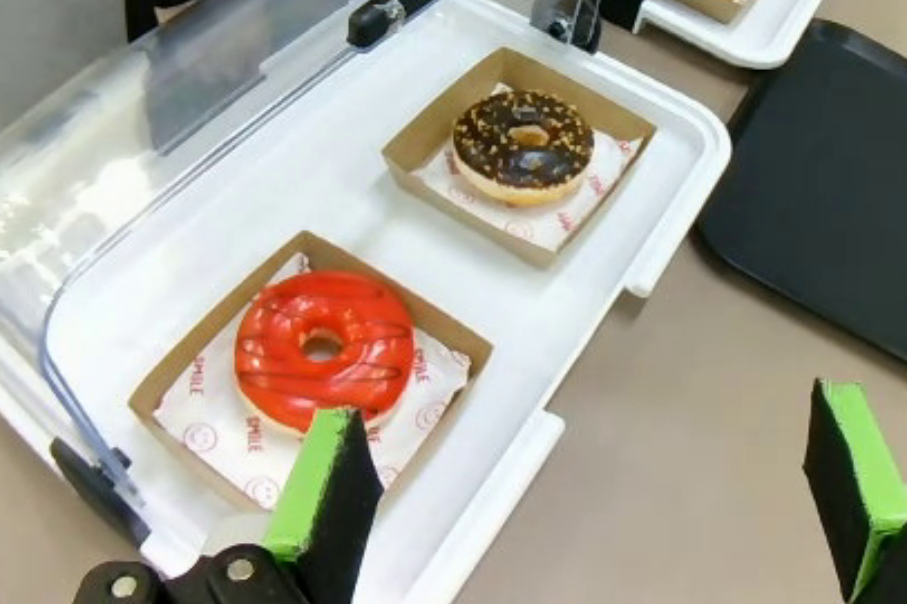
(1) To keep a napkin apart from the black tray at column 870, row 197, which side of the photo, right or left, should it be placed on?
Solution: left
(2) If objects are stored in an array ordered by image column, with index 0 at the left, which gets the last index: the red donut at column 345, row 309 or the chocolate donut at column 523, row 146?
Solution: the chocolate donut
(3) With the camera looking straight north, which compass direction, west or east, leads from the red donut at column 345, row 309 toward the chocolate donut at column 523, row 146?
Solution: east
